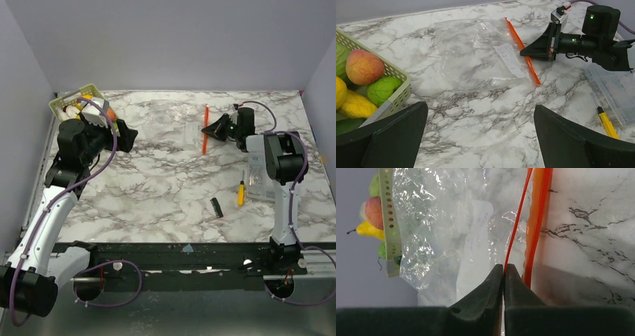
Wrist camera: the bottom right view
If you measured the food at [372, 211] with a tape, what would you get along its longest side (cm)? Answer: 5.8 cm
Depth of the zipper at [543, 172] from the viewer (cm)? Answer: 12.7 cm
Can you measure the food at [372, 211] to the zipper at [543, 172] (cm)? Answer: 40.6 cm
